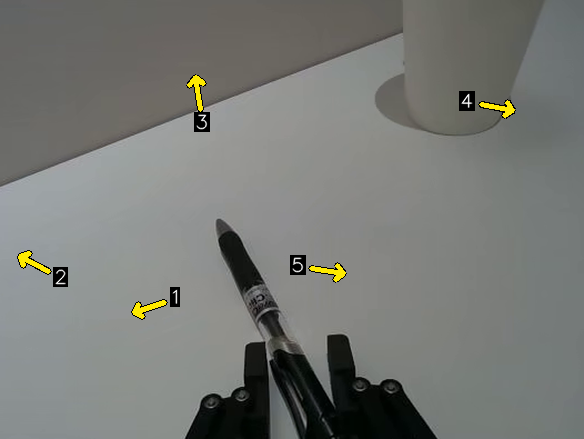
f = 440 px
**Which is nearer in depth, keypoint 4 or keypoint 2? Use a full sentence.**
Looking at keypoint 4 and keypoint 2, what sits nearer the lens is keypoint 2.

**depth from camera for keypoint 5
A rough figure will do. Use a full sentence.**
Looking through the camera, keypoint 5 is about 9 inches away.

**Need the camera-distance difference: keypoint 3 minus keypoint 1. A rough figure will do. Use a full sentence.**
From the camera, keypoint 3 is more distant than keypoint 1 by 5 inches.

